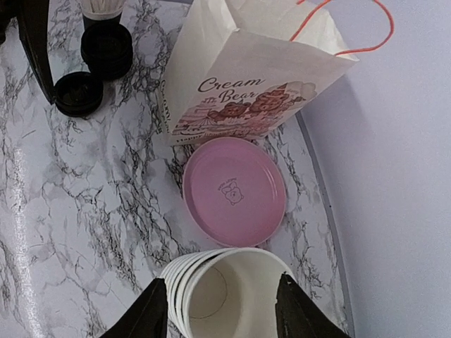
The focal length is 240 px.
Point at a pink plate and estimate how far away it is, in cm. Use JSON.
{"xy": [234, 188], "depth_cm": 43.6}
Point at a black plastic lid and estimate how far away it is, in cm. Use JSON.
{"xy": [79, 89], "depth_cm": 36.2}
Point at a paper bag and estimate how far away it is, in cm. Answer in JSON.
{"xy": [244, 67], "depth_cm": 24.5}
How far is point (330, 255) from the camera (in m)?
0.480
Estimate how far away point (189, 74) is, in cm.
28.3
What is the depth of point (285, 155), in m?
0.520
